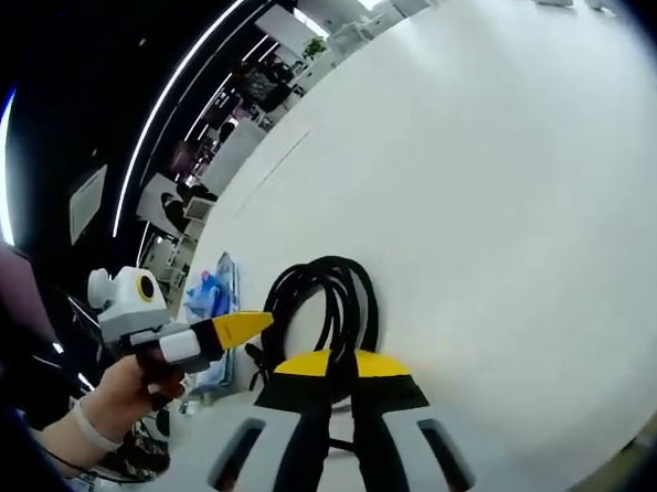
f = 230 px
- camera distance the spot at pixel 299,186 minus the spot at pixel 413,319: 20.5 cm.
- camera distance the spot at pixel 378,337 minus the spot at pixel 373,413: 6.6 cm.
- camera distance the spot at pixel 311,327 minus the spot at pixel 462,314: 7.3 cm.
- depth of the spot at pixel 436,164: 15.1 cm.
- distance from the spot at pixel 378,337 to the spot at pixel 299,186: 24.7 cm.
- 3D dist the spot at pixel 311,327 to the spot at pixel 436,164: 15.4 cm.
